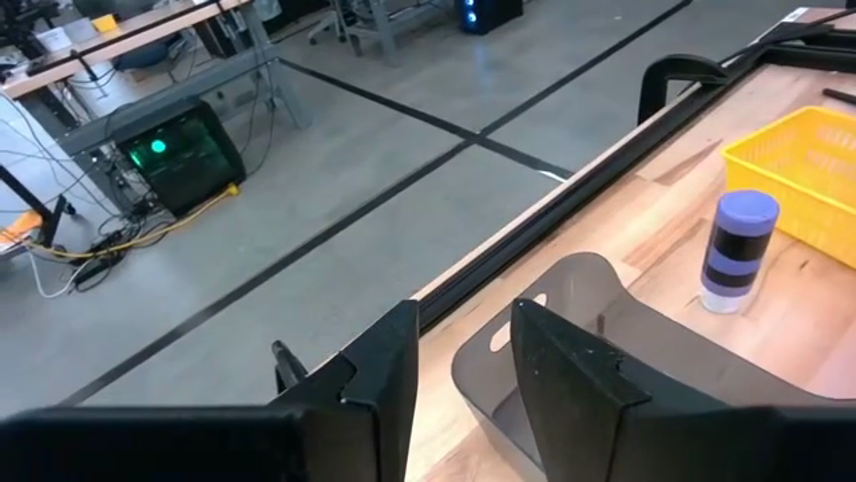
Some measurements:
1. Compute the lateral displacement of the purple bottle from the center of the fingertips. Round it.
right: 19 cm
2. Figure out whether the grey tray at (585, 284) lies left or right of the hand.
right
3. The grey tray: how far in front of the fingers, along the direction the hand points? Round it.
around 19 cm
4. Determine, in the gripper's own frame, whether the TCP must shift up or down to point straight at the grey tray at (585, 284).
down
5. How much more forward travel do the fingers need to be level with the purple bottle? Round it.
around 17 cm
